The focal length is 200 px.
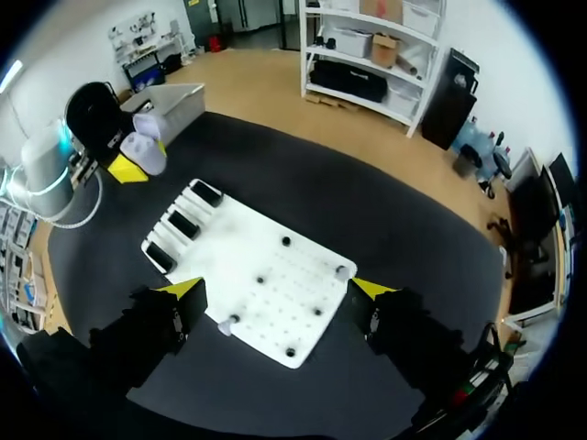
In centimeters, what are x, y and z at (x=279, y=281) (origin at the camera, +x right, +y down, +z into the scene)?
(-0.4, 8.6, 23.3)

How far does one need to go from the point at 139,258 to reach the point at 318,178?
0.331 meters

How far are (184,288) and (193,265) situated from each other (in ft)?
0.603

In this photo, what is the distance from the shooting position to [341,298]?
22.0 centimetres

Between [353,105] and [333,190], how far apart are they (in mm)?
1751

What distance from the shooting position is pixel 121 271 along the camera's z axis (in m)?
0.242

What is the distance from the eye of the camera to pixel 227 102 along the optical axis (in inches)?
70.04

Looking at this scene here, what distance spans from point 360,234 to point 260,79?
2.497m

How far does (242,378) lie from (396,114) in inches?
77.71

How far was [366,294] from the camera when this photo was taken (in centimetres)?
8.2

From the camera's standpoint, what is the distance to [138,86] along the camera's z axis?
2.171 metres

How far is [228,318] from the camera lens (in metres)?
0.210

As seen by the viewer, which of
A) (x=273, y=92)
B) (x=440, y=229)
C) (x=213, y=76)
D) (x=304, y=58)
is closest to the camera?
(x=440, y=229)

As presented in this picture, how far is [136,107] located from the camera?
1.510 feet

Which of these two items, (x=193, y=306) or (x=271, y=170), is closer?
(x=193, y=306)

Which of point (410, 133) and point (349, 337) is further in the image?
point (410, 133)

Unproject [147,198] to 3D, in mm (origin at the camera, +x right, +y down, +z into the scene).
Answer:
(-263, -30, 312)

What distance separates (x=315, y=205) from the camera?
289 millimetres

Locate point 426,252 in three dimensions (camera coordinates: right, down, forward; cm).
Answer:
(22.9, 6.2, 24.1)

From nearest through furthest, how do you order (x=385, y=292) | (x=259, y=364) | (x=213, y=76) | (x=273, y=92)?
(x=385, y=292) → (x=259, y=364) → (x=273, y=92) → (x=213, y=76)

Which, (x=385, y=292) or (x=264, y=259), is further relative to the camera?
(x=264, y=259)

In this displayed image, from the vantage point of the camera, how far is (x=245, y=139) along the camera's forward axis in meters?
0.370

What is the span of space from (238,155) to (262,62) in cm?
303.4
